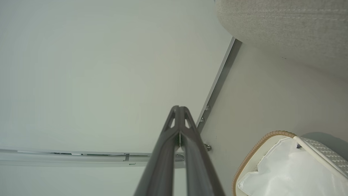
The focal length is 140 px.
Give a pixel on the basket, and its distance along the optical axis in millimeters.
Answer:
[254, 149], 363 millimeters

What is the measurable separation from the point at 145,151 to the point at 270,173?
70.9 cm

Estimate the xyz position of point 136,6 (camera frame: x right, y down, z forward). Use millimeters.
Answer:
(-145, -348, 522)

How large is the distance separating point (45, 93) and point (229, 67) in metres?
0.897

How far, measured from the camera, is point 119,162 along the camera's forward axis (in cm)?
79.7

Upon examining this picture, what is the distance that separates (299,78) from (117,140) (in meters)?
0.882

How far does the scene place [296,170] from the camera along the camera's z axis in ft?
1.108

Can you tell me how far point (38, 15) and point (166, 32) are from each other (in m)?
0.470

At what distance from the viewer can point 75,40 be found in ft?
1.761

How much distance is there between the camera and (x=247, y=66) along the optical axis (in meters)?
0.618

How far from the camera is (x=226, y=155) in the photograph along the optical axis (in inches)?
25.76

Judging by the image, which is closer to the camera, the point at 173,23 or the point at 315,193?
the point at 315,193

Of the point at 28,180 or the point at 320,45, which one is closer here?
the point at 320,45

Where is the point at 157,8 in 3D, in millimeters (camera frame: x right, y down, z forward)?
(-65, -350, 535)

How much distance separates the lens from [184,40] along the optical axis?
60.9 cm

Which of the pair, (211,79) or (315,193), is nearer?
(315,193)

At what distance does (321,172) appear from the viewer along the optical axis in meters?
0.290

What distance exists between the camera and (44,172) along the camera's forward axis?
2.154 ft
